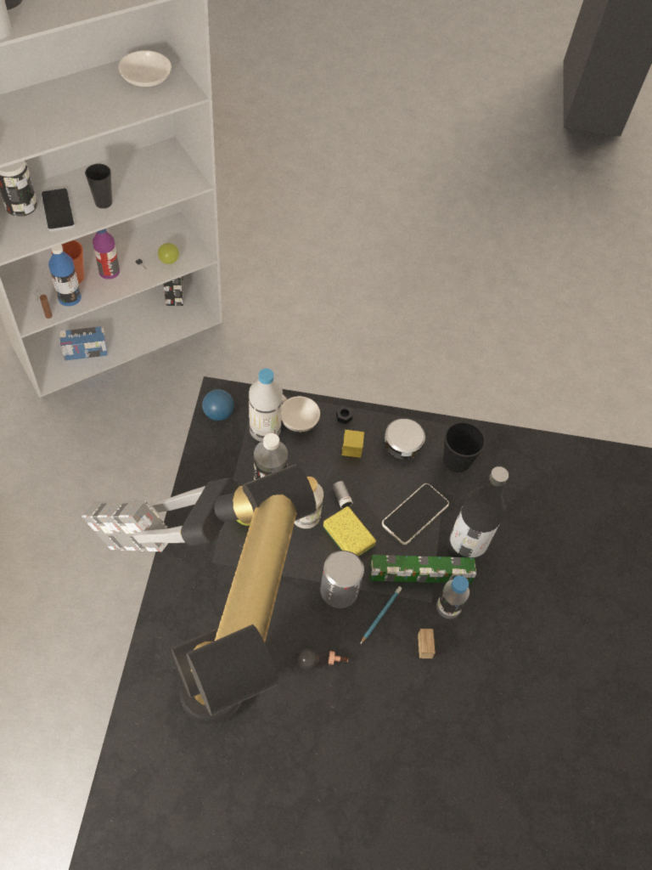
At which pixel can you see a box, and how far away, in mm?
(124,523), 1585 mm

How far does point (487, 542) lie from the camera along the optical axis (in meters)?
1.696

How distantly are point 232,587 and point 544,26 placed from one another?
369.4 cm

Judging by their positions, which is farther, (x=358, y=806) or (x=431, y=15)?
(x=431, y=15)

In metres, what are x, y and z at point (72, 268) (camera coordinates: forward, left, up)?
(2.524, 0.720, 0.474)

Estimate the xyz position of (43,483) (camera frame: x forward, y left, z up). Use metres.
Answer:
(2.646, 0.841, -0.143)

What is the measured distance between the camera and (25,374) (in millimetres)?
2851

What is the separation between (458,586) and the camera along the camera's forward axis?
5.315 feet

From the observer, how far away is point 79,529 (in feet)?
8.442

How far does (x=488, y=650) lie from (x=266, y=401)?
64.5cm

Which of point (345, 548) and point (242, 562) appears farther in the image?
point (345, 548)

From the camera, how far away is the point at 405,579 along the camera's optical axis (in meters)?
1.734

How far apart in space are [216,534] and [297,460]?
0.425 meters

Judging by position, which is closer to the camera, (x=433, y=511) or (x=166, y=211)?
(x=433, y=511)

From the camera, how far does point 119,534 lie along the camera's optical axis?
162.9 centimetres

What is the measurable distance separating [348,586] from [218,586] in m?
0.267

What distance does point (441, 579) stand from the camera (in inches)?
68.13

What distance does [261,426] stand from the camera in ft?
6.040
